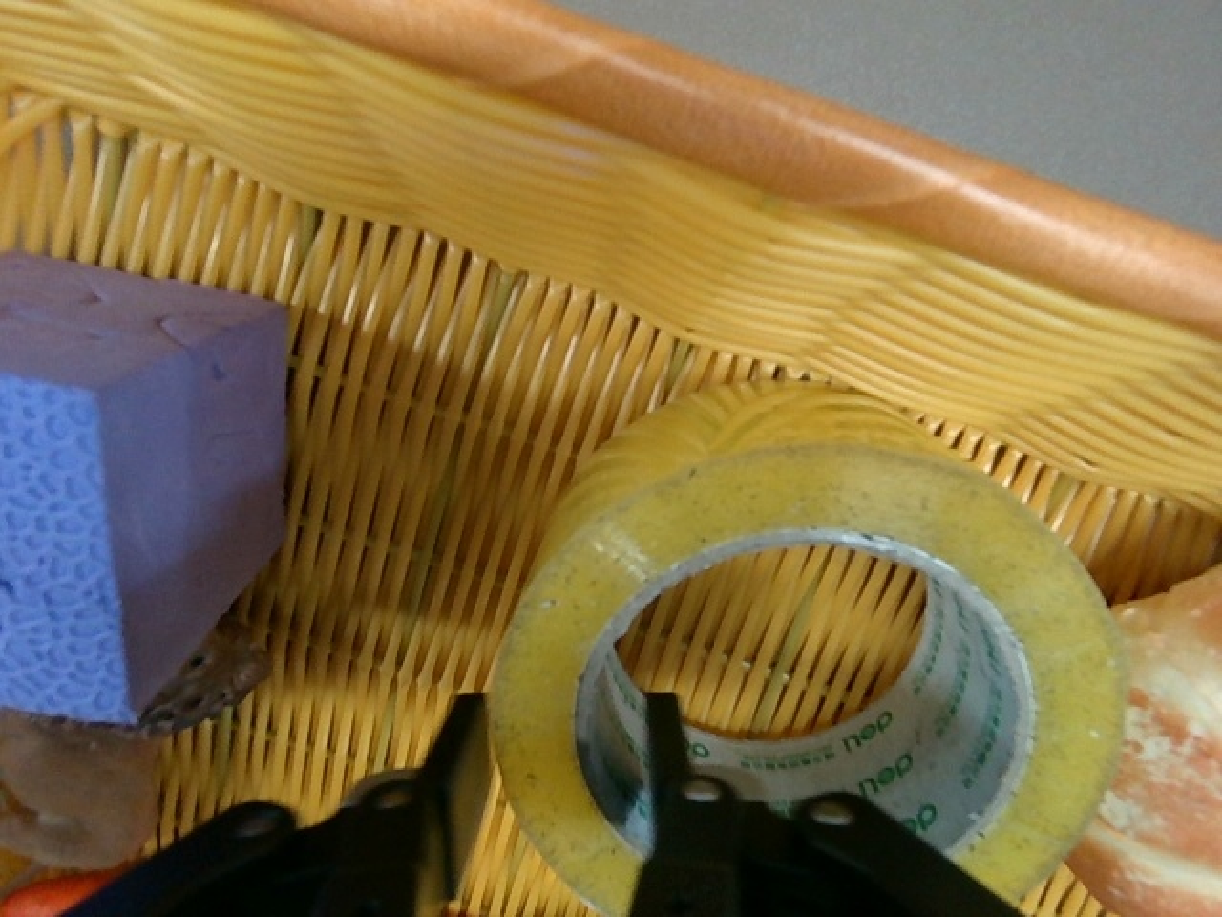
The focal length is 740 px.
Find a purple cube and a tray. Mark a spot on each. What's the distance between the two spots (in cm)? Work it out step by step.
Purple cube: pixel (117, 478), depth ~ 10.7 cm
Tray: pixel (764, 136), depth ~ 7.6 cm
Offset across the image ~ 9.5 cm
Depth offset = 10.7 - 7.6 = 3.1 cm
Total distance = sqrt(offset across the image**2 + depth offset**2) = sqrt(9.5**2 + 3.1**2) = 10.0 cm
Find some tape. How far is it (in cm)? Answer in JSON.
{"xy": [802, 478], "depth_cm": 10.9}
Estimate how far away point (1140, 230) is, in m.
0.078
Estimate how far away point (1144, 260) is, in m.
0.079
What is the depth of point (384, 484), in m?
0.168
